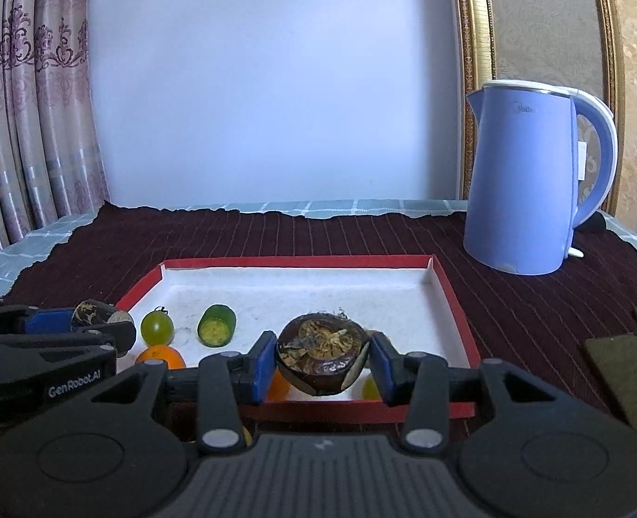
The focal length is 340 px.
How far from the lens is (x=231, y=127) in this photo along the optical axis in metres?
0.927

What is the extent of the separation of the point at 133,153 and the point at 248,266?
95.2 cm

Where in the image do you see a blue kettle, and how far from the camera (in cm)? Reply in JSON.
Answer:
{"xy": [528, 178], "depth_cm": 34.6}

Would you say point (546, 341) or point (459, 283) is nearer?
point (546, 341)

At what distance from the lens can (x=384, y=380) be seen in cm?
9.9

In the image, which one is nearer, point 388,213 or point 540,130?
point 540,130

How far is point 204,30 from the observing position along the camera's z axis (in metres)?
0.812

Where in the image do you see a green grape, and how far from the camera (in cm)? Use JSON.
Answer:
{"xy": [157, 327], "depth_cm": 29.1}

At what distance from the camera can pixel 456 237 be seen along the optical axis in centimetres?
49.0

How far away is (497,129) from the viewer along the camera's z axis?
35.4 cm

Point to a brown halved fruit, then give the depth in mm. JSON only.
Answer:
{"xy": [322, 352], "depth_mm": 127}

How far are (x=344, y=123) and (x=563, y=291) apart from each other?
680 millimetres

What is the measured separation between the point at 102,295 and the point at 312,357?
15.40 inches

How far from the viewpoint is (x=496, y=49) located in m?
0.575

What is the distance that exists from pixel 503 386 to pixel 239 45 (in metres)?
1.003

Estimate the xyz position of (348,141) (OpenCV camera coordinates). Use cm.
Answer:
(7.8, -30.4, 86.3)

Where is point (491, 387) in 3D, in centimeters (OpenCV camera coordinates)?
(4.1, 3.1, 7.1)

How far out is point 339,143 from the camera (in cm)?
87.2

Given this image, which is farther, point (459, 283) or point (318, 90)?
point (318, 90)

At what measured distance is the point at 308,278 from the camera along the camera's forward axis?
0.381m
